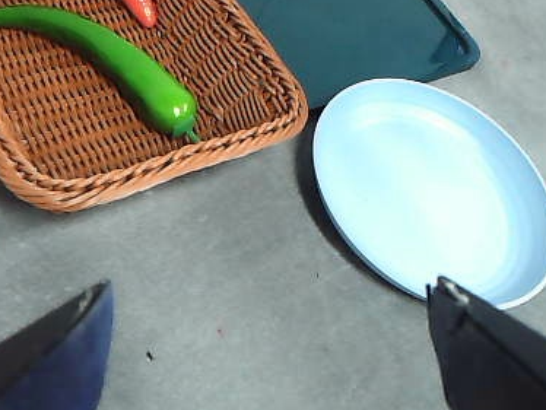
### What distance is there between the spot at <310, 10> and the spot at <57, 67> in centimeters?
23.6 cm

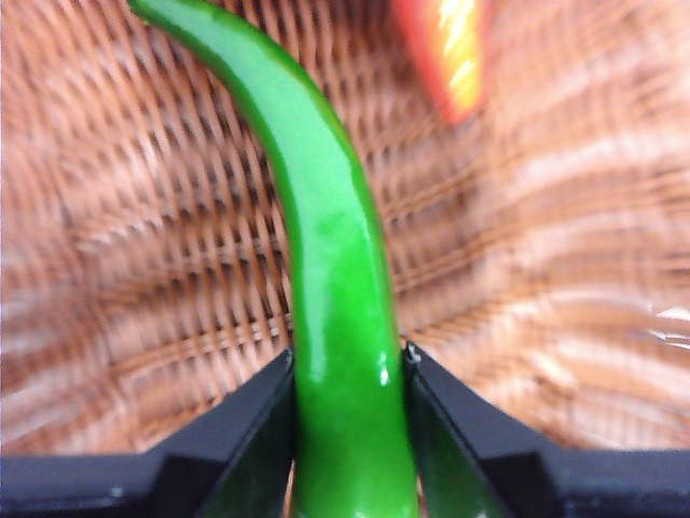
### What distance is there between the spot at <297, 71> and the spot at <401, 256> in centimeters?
7.0 cm

